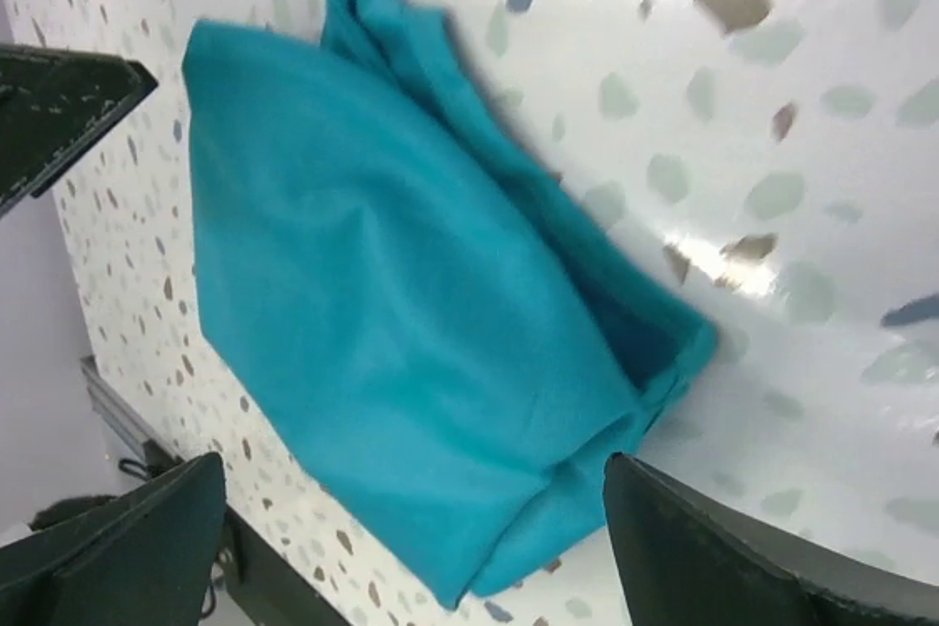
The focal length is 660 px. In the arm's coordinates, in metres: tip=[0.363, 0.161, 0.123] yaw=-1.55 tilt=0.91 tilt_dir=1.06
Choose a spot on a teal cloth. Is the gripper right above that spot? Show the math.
Teal cloth: at (441, 336)
Going straight down, the gripper lands at: (624, 363)
Offset right in the image ≈ -0.061 m
Offset up in the image ≈ -0.004 m
Image right, in the arm's axes = (cos(yaw), sin(yaw)) = (cos(-1.55), sin(-1.55)) = (0.021, -1.000)
Image up, in the arm's axes = (-sin(yaw), cos(yaw)) = (1.000, 0.021)
Move = offset right * image right + offset up * image up = -0.061 * (0.021, -1.000) + (-0.004) * (1.000, 0.021) = (-0.005, 0.061) m
New position = tip + move = (0.363, 0.161) + (-0.005, 0.061) = (0.358, 0.222) m
Length of the move = sqrt((-0.005)^2 + 0.061^2) = 0.061 m
Lined up (within 0.02 m)? 0.061 >= 0.02, so no
